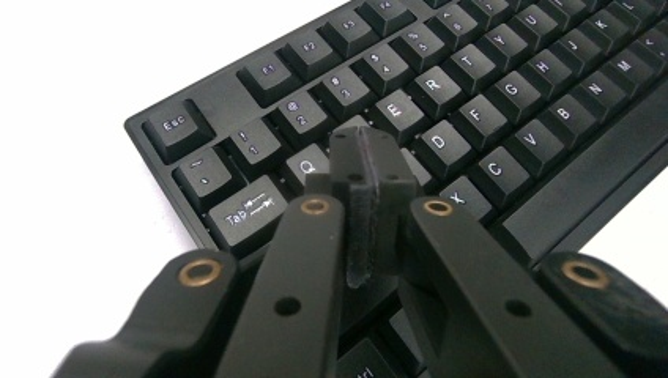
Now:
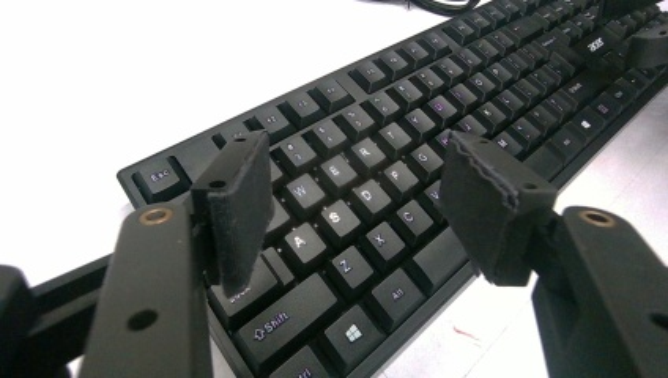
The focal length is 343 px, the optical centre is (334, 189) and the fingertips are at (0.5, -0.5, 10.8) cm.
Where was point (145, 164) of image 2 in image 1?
[156, 110]
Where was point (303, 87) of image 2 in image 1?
[346, 4]
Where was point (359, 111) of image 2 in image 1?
[424, 30]
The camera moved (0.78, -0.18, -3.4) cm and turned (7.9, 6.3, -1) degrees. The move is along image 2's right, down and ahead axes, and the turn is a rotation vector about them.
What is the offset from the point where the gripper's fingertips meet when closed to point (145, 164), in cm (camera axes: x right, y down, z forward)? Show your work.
Same point in image 1: (156, 110)
Lens distortion: small
Without the rotation = (156, 110) rotated by (-7.9, -6.3, 1) degrees = (111, 152)
Parallax in x = 111 - 145 = -34 px
Pixels from centre = 111 - 334 = -223 px
Depth = (focal length × move right - pixels from centre × move ahead) / parallax = (343 × 0.78 - (-223) × (-3.4)) / (-34) = (267.54 - 758.2) / (-34) = -490.66 / (-34) = 14.4 cm
Right of the camera = (x - centre x) × depth / focal length = (145 - 334) × 14.4 / 343 = -7.9 cm
Down from the camera = (y - centre y) × depth / focal length = (164 - 189) × 14.4 / 343 = -1.0 cm
Offset = (right, down, depth) - fingertips = (-7.9, -1.0, 14.4) - (0.5, -0.5, 10.8) = (-8.4, -0.5, 3.6) cm
Between the fingers? no
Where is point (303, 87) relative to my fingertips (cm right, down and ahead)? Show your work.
Same point in image 1: (346, 4)
Lens distortion: small
Without the rotation = (346, 4) rotated by (-7.9, -6.3, 1) degrees = (311, 61)
Parallax in y = 61 - 87 = -26 px
Pixels from centre = 61 - 189 = -128 px
Depth = (focal length × move down - pixels from centre × move ahead) / parallax = (343 × (-0.18) - (-128) × (-3.4)) / (-26) = (-61.74 - 435.2) / (-26) = -496.94 / (-26) = 19.1 cm
Right of the camera = (x - centre x) × depth / focal length = (303 - 334) × 19.1 / 343 = -1.7 cm
Down from the camera = (y - centre y) × depth / focal length = (87 - 189) × 19.1 / 343 = -5.7 cm
Offset = (right, down, depth) - fingertips = (-1.7, -5.7, 19.1) - (0.5, -0.5, 10.8) = (-2.2, -5.2, 8.3) cm
Between the fingers? no
